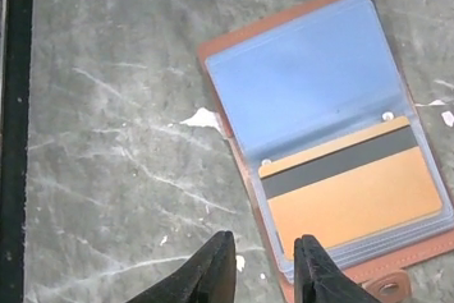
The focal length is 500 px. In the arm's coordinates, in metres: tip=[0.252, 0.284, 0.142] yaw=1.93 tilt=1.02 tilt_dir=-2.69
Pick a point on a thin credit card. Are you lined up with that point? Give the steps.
Thin credit card: pixel (363, 184)
Spot straight below the gripper: (311, 244)
Gap right in the picture ≈ 0.029 m
Gap up in the picture ≈ 0.031 m
Picture right, in the arm's axes = (cos(yaw), sin(yaw)) = (cos(1.93), sin(1.93)) = (-0.352, 0.936)
Picture up, in the arm's axes = (-sin(yaw), cos(yaw)) = (-0.936, -0.352)
Move = gap right × picture right + gap up × picture up = 0.029 × (-0.352, 0.936) + 0.031 × (-0.936, -0.352) = (-0.039, 0.016) m
Goal = tip + move = (0.252, 0.284) + (-0.039, 0.016) = (0.213, 0.300) m
Distance to move = √((-0.039)² + 0.016²) = 0.042 m
Lined up (within 0.02 m)? 0.042 ≥ 0.02, so no
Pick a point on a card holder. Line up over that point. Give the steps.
Card holder: pixel (331, 152)
Spot straight below the gripper: (311, 244)
Gap right in the picture ≈ 0.012 m
Gap up in the picture ≈ 0.049 m
Picture right, in the arm's axes = (cos(yaw), sin(yaw)) = (cos(1.93), sin(1.93)) = (-0.352, 0.936)
Picture up, in the arm's axes = (-sin(yaw), cos(yaw)) = (-0.936, -0.352)
Move = gap right × picture right + gap up × picture up = 0.012 × (-0.352, 0.936) + 0.049 × (-0.936, -0.352) = (-0.050, -0.006) m
Goal = tip + move = (0.252, 0.284) + (-0.050, -0.006) = (0.202, 0.278) m
Distance to move = √((-0.050)² + (-0.006)²) = 0.050 m
Lined up to begin with (within 0.02 m)? 0.050 ≥ 0.02, so no
